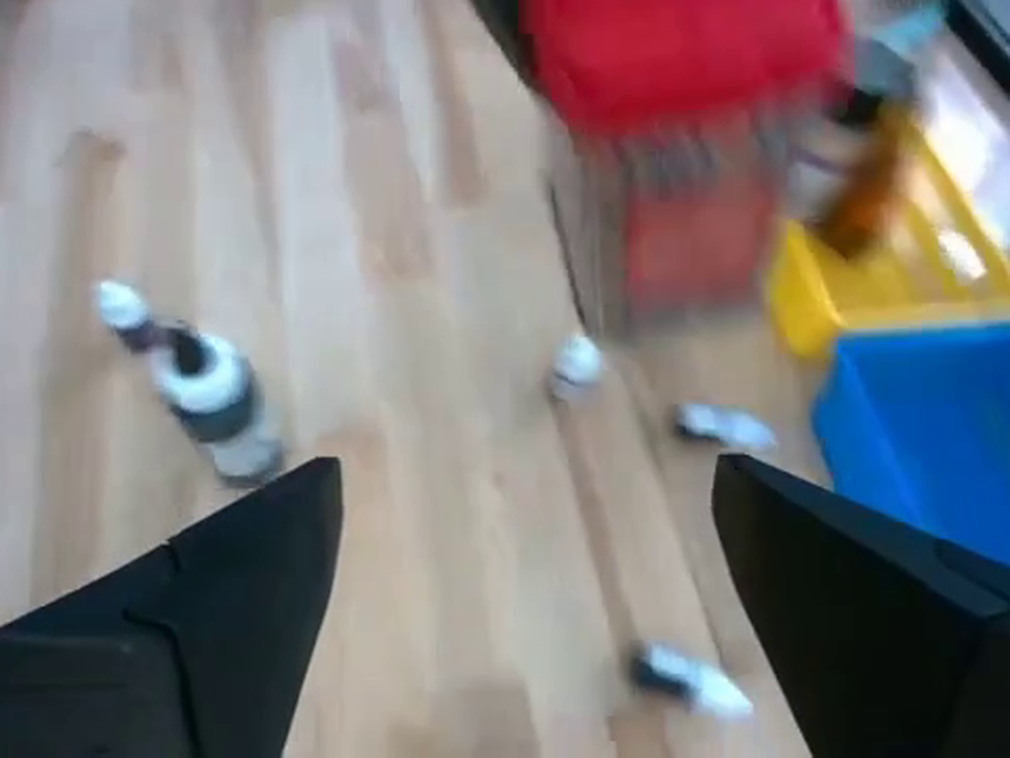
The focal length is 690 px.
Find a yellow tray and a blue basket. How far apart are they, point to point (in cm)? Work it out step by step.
Yellow tray: at (935, 276), depth ≈ 38.8 cm
Blue basket: at (973, 449), depth ≈ 35.6 cm
Difference across the image ≈ 9.5 cm
Depth difference = 38.8 - 35.6 = 3.2 cm
Total distance = √(difference across the image² + depth difference²) = √(9.5² + 3.2²) = 10.0 cm
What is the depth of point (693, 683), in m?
0.280
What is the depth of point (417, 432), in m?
0.344
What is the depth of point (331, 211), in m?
0.408
